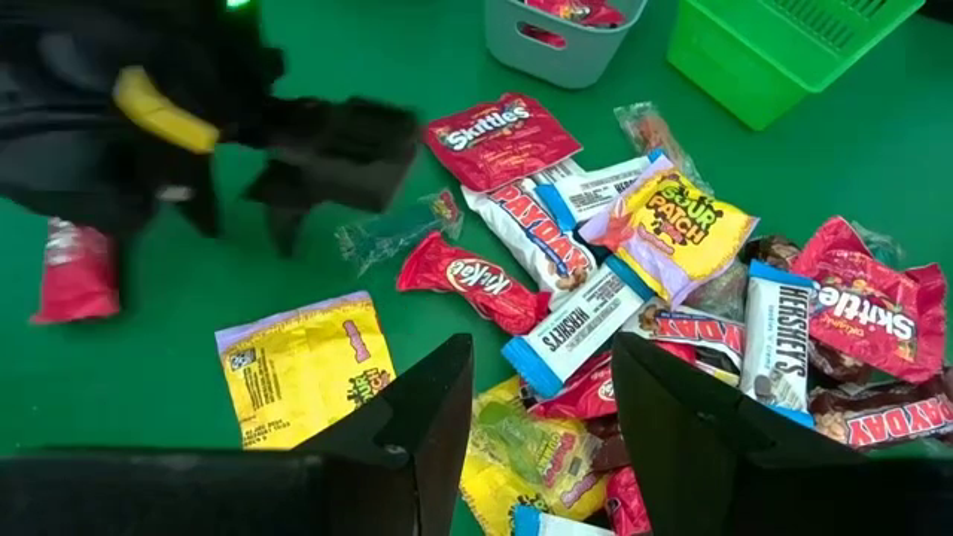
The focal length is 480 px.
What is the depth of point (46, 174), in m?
0.135
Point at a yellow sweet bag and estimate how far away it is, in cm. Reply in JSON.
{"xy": [670, 230], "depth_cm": 27.2}
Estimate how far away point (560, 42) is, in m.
0.313
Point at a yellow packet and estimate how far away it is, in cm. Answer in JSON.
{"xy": [306, 358], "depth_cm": 24.3}
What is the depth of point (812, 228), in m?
0.312
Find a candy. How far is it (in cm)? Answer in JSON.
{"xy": [444, 268], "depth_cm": 26.1}
